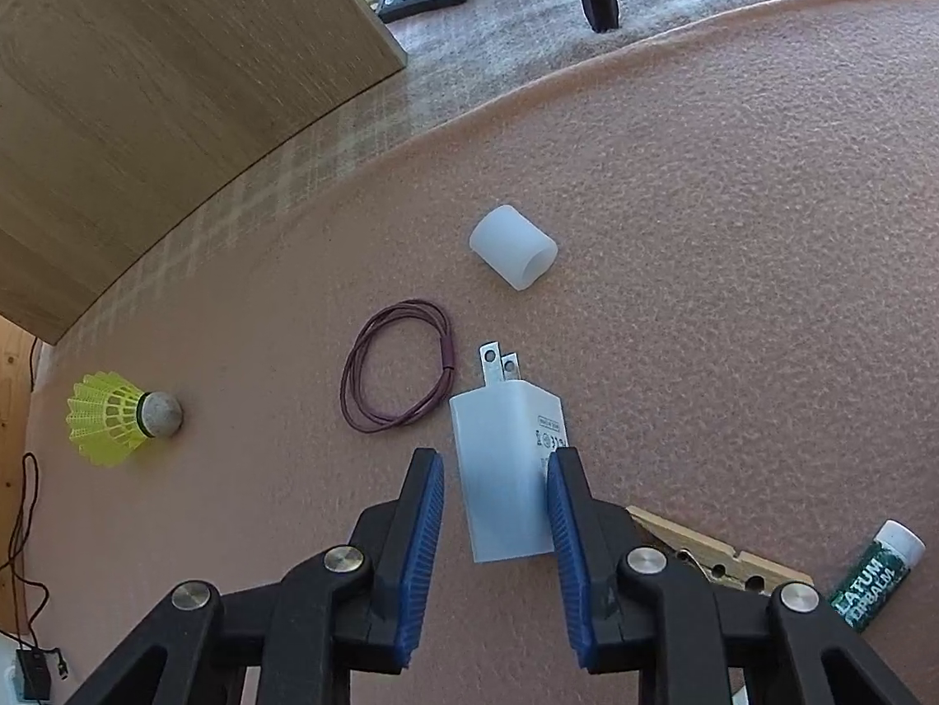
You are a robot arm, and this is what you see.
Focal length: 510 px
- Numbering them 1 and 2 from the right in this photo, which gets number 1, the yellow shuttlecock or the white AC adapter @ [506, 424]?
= the white AC adapter
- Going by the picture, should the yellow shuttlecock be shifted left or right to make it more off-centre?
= left
